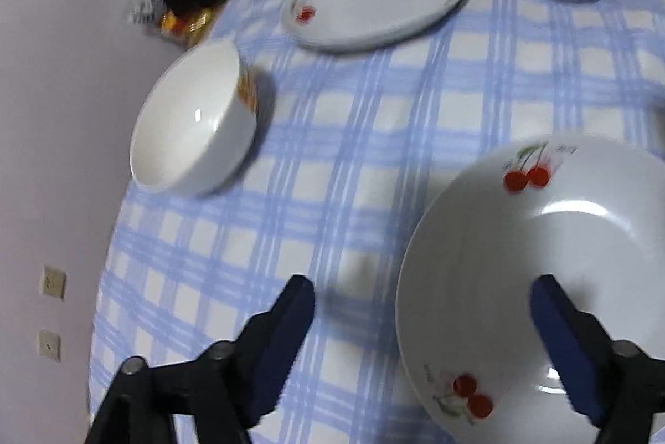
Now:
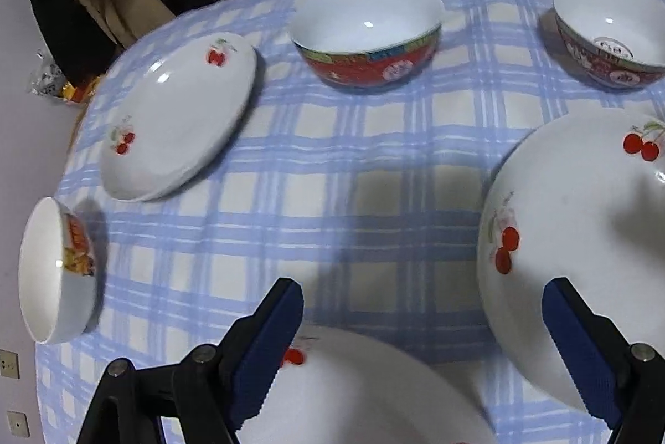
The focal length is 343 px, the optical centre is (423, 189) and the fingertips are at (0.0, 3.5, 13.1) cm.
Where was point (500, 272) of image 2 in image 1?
out of view
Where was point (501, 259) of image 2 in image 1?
out of view
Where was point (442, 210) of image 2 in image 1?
[647, 80]
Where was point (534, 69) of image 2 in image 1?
out of view
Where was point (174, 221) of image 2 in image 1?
[383, 69]
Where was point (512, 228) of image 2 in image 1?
out of view
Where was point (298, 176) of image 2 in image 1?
[527, 41]
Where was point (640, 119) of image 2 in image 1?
out of view
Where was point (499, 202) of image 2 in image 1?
out of view
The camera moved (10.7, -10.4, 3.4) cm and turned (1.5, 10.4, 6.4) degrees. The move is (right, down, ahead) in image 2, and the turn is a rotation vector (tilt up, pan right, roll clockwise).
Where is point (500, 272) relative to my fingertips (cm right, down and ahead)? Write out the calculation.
In image 1: out of view, so can't triangulate
Estimated depth ~ 18.0 cm
Right of the camera ~ 4.2 cm
Down from the camera ~ 4.5 cm
Offset = (right, down, depth) - fingertips = (4.2, 4.5, 18.0) - (0.0, 3.5, 13.1) = (4.2, 1.0, 4.9) cm
Is that point where the fingertips would close? no
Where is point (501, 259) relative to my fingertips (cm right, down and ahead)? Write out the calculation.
In image 1: out of view, so can't triangulate
Estimated depth ~ 18.3 cm
Right of the camera ~ 4.3 cm
Down from the camera ~ 3.9 cm
Offset = (right, down, depth) - fingertips = (4.3, 3.9, 18.3) - (0.0, 3.5, 13.1) = (4.3, 0.4, 5.2) cm
Is that point where the fingertips would close? no
